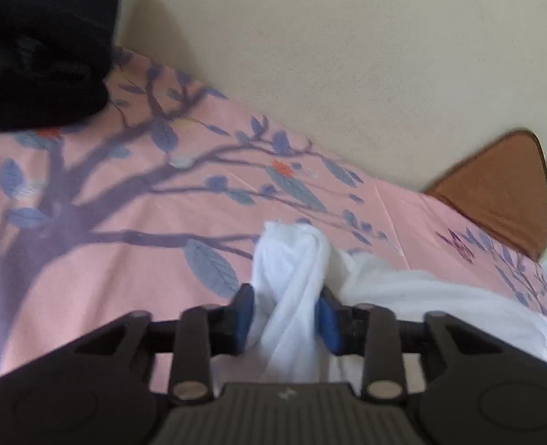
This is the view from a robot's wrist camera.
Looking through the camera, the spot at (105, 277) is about 15.7 cm away.
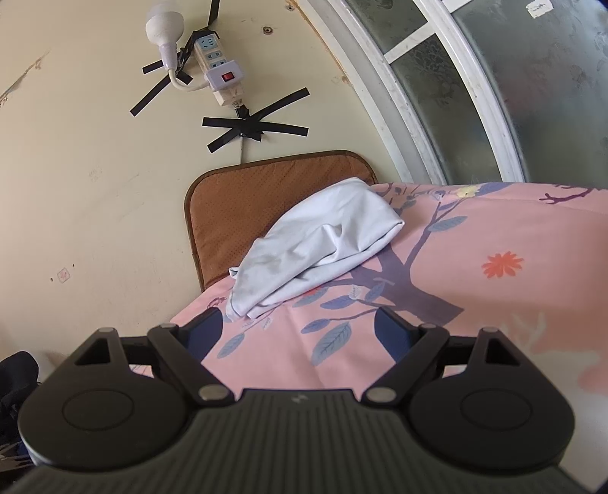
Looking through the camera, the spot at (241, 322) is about 34.3 cm away.
